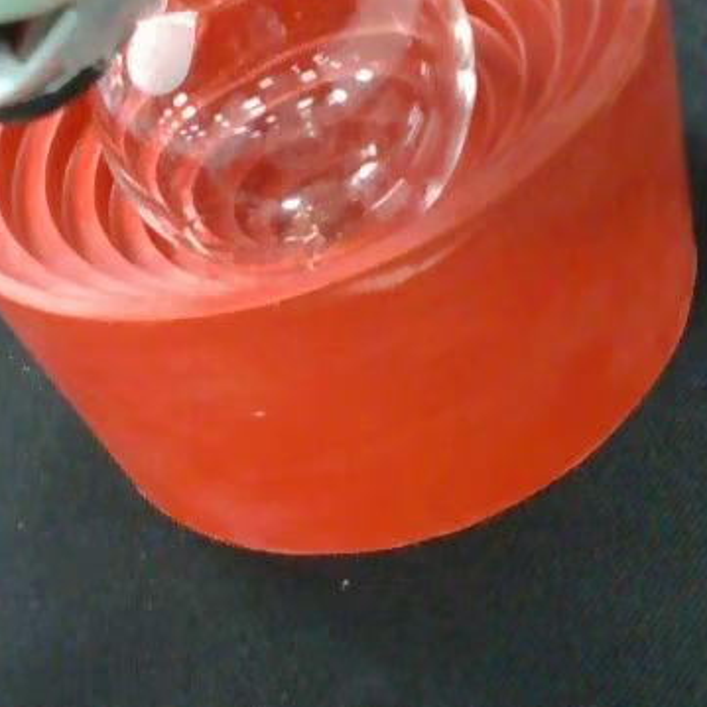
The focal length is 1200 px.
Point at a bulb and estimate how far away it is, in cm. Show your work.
Location: (284, 105)
Edge pixels: (93, 109), (471, 109)
Size in pixels = 471 − 93 = 378 px
Physical size ≈ 4.7 cm
Distance = focal length × physical size / size in pixels = 1200 × 4.7 / 378 = 14.9 cm
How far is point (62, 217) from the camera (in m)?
0.158
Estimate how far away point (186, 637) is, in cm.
15.7
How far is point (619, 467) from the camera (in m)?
0.149
